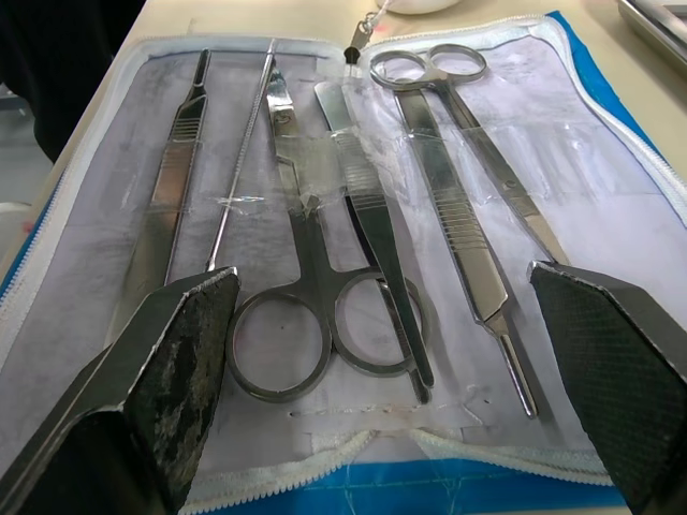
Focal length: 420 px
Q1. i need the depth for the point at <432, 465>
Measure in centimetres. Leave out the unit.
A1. 8

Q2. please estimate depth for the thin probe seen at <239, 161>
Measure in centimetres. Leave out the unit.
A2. 13

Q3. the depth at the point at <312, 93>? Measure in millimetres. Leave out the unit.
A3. 153

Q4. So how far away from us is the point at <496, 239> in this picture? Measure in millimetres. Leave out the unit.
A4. 111

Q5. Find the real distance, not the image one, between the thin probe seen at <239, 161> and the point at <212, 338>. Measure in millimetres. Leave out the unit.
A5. 64

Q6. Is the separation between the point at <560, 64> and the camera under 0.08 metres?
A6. no

